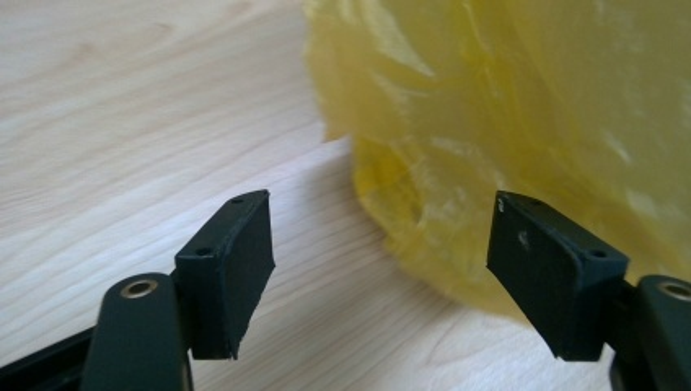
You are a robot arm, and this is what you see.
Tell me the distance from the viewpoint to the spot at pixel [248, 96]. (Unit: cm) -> It's roughly 18.9cm from the lens.
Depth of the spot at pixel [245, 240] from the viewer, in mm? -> The camera is 83mm from the spot at pixel [245, 240].
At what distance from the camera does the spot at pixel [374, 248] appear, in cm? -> Estimated at 16.4cm.
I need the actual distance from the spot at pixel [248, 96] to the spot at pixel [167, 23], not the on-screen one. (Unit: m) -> roughly 0.071m
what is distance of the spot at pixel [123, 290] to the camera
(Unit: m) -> That's 0.066m.
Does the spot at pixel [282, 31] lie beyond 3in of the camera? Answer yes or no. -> Yes.
